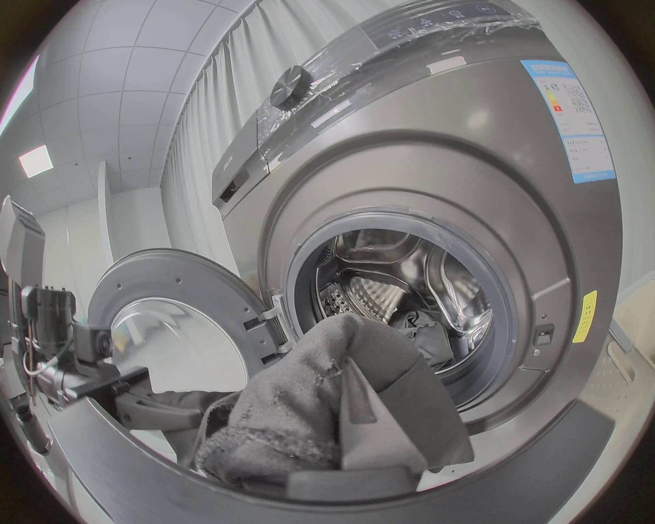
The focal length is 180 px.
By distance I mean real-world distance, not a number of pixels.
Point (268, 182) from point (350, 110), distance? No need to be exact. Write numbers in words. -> fifteen centimetres
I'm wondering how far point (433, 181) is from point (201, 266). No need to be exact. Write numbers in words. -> thirty-four centimetres
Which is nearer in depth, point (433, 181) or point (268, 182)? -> point (433, 181)
